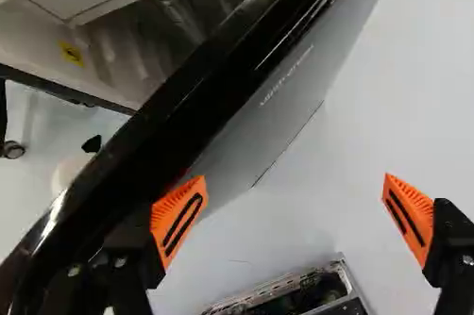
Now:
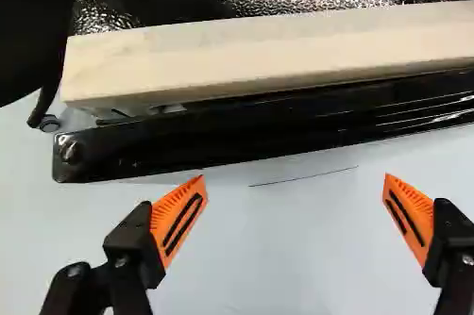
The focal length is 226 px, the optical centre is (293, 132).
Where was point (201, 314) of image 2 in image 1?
[213, 274]
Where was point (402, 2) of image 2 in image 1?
out of view
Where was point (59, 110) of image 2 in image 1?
[17, 134]
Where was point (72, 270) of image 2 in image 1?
on the gripper
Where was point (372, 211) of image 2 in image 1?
[346, 140]
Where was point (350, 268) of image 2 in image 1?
[338, 196]
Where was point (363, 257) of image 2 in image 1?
[348, 183]
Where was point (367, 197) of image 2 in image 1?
[338, 128]
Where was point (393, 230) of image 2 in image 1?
[370, 151]
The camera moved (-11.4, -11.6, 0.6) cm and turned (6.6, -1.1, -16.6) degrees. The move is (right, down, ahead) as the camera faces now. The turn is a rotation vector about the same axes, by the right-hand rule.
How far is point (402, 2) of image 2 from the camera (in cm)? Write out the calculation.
Same point in image 1: out of view, so can't triangulate
Depth by eye ≈ 17.5 cm
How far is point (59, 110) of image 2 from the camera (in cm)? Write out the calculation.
Same point in image 1: (17, 134)
Lens distortion: too large to triangulate
Depth by eye ≈ 91.1 cm
